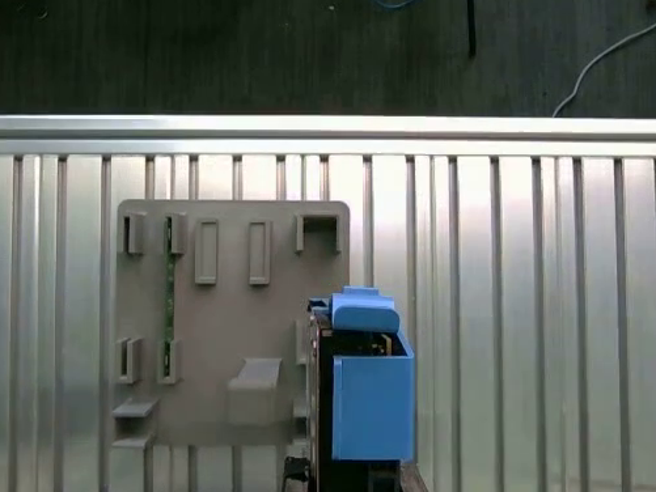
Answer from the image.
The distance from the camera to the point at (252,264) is 0.451 meters.
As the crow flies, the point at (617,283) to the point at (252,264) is 0.339 meters.
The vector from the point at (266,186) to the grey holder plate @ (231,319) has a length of 0.124 meters.
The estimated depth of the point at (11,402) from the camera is 0.450 meters.
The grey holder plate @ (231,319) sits 0.454 meters from the camera.
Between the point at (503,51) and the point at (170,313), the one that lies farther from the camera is the point at (503,51).
